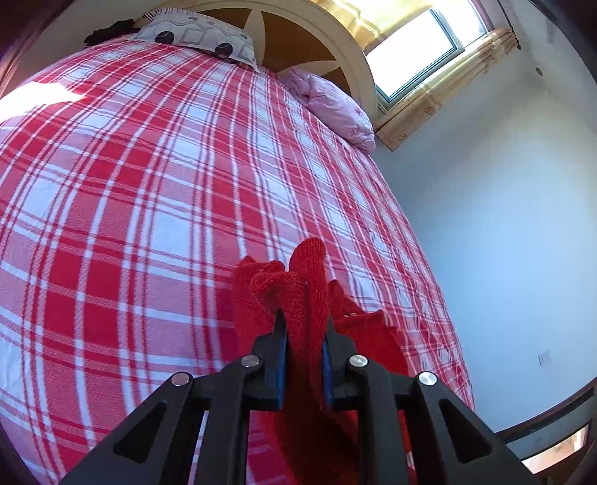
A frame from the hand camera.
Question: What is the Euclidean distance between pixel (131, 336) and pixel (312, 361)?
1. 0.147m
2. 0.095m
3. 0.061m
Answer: 1

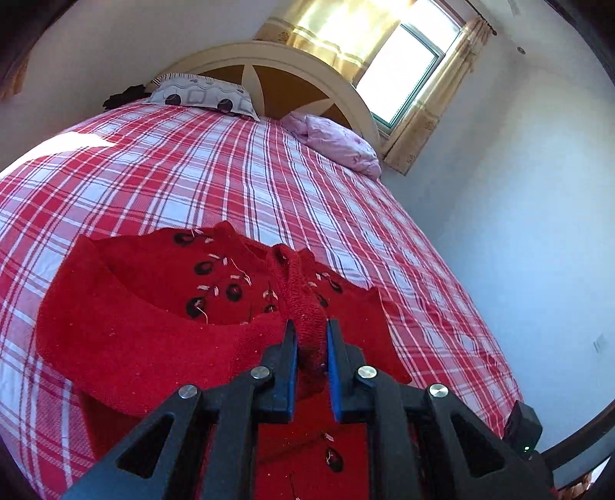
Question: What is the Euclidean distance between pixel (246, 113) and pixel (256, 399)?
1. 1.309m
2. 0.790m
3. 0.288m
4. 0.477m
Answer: 1

